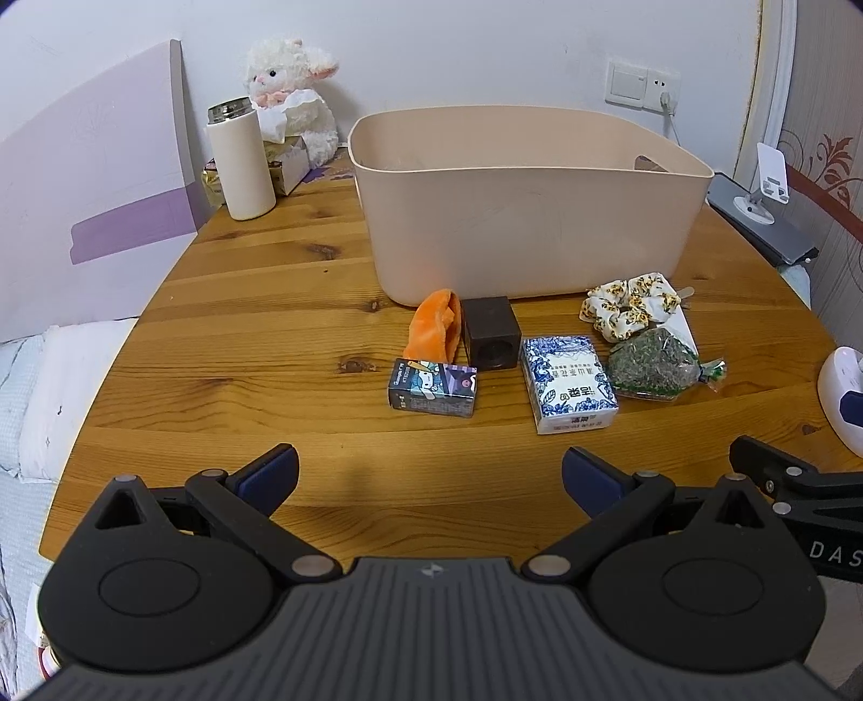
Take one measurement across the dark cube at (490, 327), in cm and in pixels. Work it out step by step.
Real size ≈ 4.8 cm
Edge pixels: (488, 297), (495, 370)
Size in the image = √((495 − 488)² + (370 − 297)²) = 73 px
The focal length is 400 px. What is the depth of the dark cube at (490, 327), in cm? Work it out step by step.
Depth = focal length × real size ÷ size in the image = 400 × 4.8 ÷ 73 = 26.3 cm
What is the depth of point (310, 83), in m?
0.500
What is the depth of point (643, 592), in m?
0.048
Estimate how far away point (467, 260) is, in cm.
26.7
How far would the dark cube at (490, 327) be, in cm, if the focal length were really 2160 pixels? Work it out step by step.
Depth = focal length × real size ÷ size in the image = 2160 × 4.8 ÷ 73 = 142.0 cm
